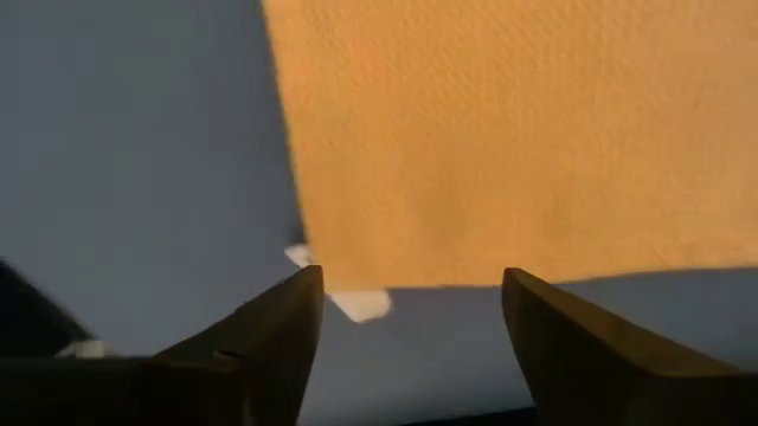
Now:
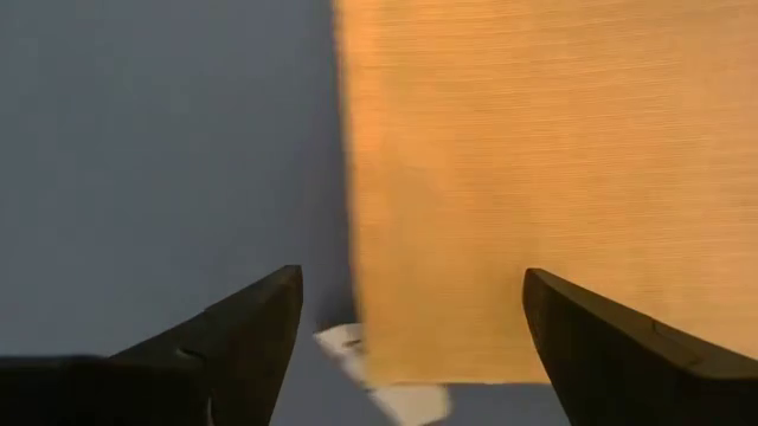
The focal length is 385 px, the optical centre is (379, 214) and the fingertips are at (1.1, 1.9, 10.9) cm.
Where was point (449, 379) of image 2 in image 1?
[392, 285]
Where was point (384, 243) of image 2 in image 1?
[322, 176]
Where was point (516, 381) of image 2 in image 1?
[450, 284]
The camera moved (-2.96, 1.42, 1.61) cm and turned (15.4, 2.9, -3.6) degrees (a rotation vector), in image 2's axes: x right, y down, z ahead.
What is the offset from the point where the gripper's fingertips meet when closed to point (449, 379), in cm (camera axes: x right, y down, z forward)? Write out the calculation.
Same point in image 1: (392, 285)
Lens distortion: small
Without the rotation = (392, 285) rotated by (-15.4, -2.9, 3.6) degrees = (364, 401)
Disparity in x = 364 - 449 = -85 px
Pixels from centre = 364 - 379 = -15 px
Depth = (focal length · move right - pixels from centre · move ahead) / disparity = (385 · (-2.96) - (-15) · 1.61) / (-85) = (-1139.6 - (-24.15)) / (-85) = -1115.45 / (-85) = 13.1 cm
Right of the camera = (x - centre x) · depth / focal length = (449 - 379) · 13.1 / 385 = 2.4 cm
Down from the camera = (y - centre y) · depth / focal length = (379 - 214) · 13.1 / 385 = 5.6 cm
From the fingertips = (right, down, depth) - fingertips = (2.4, 5.6, 13.1) - (1.1, 1.9, 10.9) = (1.3, 3.7, 2.2) cm
Between the fingers? no
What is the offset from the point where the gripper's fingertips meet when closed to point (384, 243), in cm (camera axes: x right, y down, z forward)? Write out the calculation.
Same point in image 1: (322, 176)
Lens distortion: small
Without the rotation = (322, 176) rotated by (-15.4, -2.9, 3.6) degrees = (300, 276)
Disparity in x = 300 - 384 = -84 px
Pixels from centre = 300 - 379 = -79 px
Depth = (focal length · move right - pixels from centre · move ahead) / disparity = (385 · (-2.96) - (-79) · 1.61) / (-84) = (-1139.6 - (-127.19)) / (-84) = -1012.41 / (-84) = 12.1 cm
Right of the camera = (x - centre x) · depth / focal length = (384 - 379) · 12.1 / 385 = 0.2 cm
Down from the camera = (y - centre y) · depth / focal length = (243 - 214) · 12.1 / 385 = 0.9 cm
From the fingertips = (right, down, depth) - fingertips = (0.2, 0.9, 12.1) - (1.1, 1.9, 10.9) = (-0.9, -1.0, 1.2) cm
Between the fingers? maybe
